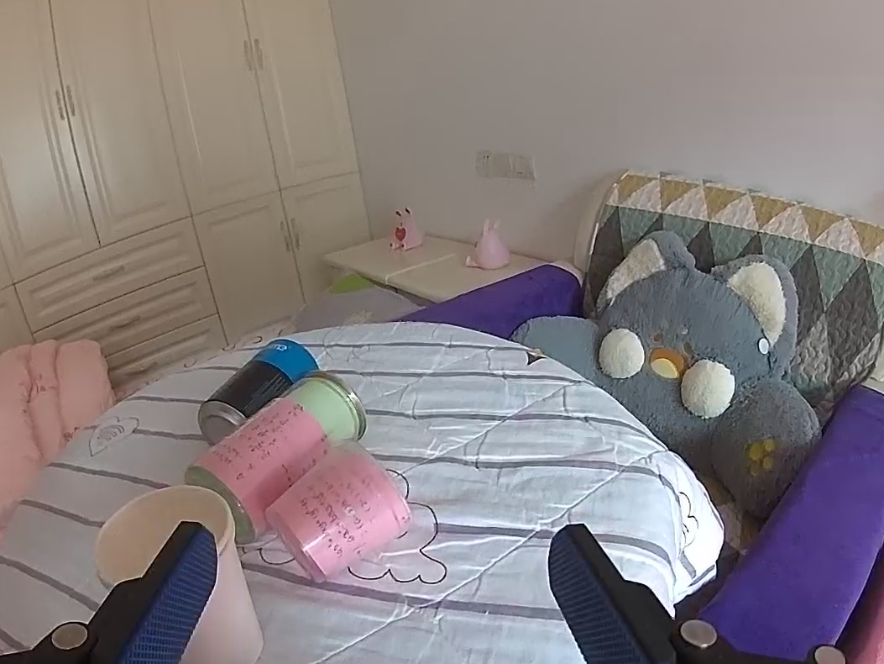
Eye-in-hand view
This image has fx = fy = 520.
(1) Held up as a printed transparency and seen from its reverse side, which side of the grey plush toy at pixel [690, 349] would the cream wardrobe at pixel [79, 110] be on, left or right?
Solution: right
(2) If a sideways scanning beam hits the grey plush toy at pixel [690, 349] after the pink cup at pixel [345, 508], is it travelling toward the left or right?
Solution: right
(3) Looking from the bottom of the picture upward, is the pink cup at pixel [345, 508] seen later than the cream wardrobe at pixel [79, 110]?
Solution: no
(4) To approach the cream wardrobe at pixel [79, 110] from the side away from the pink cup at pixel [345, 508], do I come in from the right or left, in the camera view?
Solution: left
